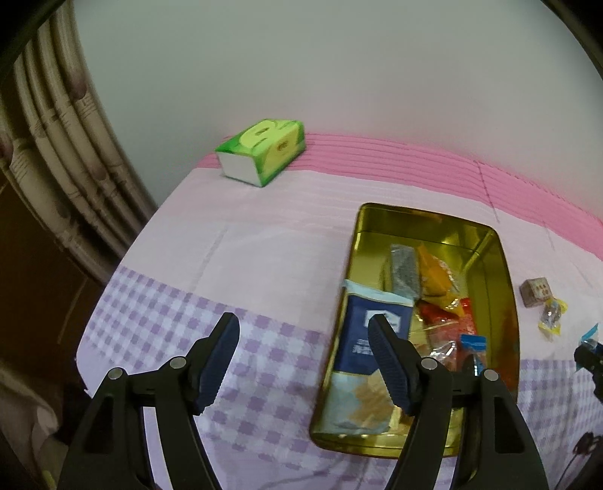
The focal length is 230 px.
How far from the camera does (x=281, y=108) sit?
0.421m

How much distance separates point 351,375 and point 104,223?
95.0 cm

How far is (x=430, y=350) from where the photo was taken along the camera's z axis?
0.529 ft

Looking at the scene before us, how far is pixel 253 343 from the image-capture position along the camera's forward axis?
21.1 cm

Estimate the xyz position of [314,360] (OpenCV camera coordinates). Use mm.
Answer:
(11, 97, 199)

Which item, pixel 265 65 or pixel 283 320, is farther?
pixel 265 65

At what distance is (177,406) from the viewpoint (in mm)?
51

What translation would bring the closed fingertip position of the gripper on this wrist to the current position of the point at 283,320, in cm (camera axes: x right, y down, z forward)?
(-1.8, 3.0, 9.3)

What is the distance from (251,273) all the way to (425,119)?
413 mm

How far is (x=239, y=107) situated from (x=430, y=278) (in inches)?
19.97

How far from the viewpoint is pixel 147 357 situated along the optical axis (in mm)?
209

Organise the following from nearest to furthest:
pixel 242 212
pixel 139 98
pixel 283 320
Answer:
pixel 283 320, pixel 242 212, pixel 139 98

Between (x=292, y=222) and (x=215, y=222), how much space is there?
116mm

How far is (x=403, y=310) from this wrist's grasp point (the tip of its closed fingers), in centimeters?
8.9

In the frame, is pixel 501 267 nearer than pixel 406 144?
Yes

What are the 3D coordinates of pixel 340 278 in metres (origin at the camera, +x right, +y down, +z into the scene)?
(0.041, 0.025, 0.247)

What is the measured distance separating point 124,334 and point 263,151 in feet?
1.073

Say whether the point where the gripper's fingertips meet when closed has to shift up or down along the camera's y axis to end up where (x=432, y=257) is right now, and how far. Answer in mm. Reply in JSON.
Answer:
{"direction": "up", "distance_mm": 33}

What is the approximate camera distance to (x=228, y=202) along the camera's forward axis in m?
0.344

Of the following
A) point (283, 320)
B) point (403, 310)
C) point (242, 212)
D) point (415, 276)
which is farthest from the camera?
point (242, 212)

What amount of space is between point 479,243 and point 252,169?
337mm

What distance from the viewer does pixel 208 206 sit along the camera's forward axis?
344 mm

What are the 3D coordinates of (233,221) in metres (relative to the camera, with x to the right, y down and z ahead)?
(-0.098, -0.049, 0.318)

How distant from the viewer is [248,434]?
0.160 m

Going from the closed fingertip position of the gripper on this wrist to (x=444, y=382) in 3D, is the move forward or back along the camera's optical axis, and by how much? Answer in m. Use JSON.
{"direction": "back", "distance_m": 0.071}

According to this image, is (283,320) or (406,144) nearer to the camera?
(283,320)

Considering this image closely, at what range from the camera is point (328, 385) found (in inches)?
5.73
